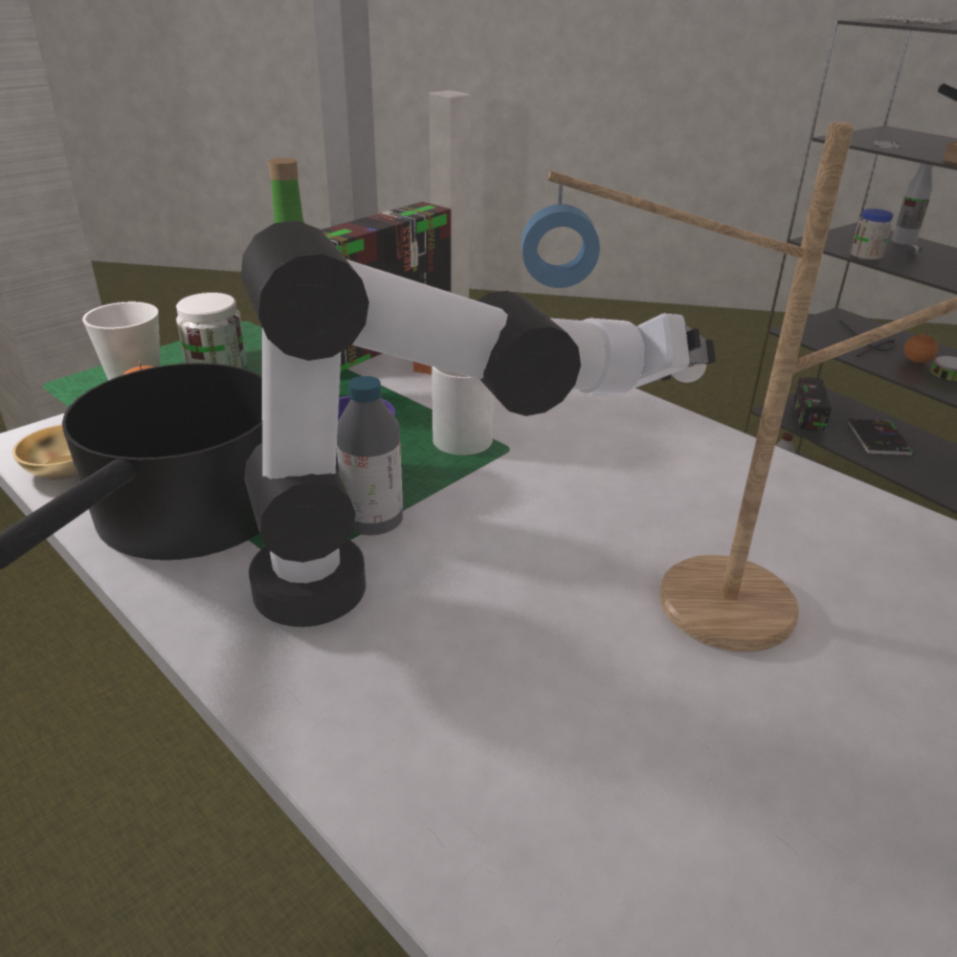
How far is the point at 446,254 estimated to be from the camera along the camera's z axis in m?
1.22

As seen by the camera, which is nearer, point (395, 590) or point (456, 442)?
point (395, 590)

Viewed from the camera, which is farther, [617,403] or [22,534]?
[617,403]

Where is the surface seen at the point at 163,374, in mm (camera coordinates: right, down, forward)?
(-339, -112, 887)

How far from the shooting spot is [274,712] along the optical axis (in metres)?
0.64

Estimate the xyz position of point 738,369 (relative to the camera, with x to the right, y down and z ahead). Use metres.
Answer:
(1.029, -0.430, 3.267)

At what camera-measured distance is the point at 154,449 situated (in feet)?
3.02

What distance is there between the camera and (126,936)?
1374 millimetres

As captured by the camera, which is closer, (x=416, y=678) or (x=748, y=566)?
(x=416, y=678)

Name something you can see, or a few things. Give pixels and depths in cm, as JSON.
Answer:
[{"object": "jar", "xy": [211, 329], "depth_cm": 107.5}, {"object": "pot", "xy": [164, 489], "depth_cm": 74.5}]

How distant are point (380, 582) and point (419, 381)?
1.384ft

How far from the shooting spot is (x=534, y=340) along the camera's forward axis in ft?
2.11

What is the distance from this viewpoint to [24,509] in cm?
88.8

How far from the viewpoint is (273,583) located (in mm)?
711

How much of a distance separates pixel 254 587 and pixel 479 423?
1.124 feet

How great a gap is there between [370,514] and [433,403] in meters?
0.19

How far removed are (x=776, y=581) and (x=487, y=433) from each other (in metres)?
0.36

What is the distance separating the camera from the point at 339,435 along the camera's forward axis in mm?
780
